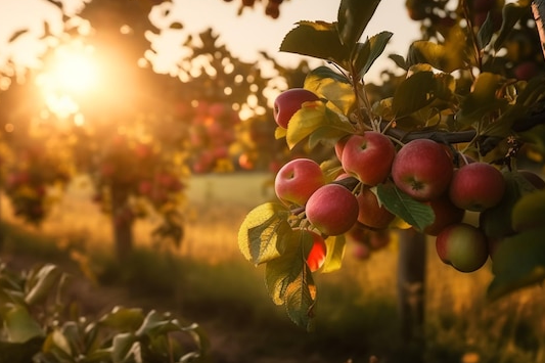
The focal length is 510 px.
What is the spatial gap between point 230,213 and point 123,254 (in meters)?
5.57

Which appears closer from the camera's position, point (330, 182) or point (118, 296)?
point (330, 182)

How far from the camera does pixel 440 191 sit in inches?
27.3

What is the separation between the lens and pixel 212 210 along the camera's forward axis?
12.9 metres

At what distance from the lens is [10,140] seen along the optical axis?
605 centimetres

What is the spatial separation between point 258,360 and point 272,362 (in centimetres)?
13

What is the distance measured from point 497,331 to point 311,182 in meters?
3.19

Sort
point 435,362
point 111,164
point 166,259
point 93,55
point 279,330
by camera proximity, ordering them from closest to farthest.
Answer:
point 93,55, point 435,362, point 279,330, point 111,164, point 166,259

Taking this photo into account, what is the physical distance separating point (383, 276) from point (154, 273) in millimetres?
2746

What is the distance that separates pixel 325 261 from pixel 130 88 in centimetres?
182

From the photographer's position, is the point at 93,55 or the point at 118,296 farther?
the point at 118,296

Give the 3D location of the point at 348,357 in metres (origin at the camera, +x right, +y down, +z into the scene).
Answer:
(0.56, 1.31, 3.74)

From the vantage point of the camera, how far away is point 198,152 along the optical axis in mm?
4801

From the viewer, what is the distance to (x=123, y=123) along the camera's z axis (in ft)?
12.1

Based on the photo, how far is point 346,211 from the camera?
697mm

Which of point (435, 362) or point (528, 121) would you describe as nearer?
point (528, 121)

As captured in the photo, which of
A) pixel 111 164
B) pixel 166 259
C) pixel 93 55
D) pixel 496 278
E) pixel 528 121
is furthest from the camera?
pixel 166 259

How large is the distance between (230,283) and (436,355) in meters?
2.46

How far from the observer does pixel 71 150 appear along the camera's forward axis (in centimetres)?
654

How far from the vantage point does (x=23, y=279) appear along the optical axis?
187 centimetres

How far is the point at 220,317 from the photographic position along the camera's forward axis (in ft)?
15.8

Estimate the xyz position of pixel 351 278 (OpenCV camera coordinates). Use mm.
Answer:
(797, 983, 5087)

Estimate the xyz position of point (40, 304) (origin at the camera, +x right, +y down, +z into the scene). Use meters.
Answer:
(-0.74, 0.39, 1.63)
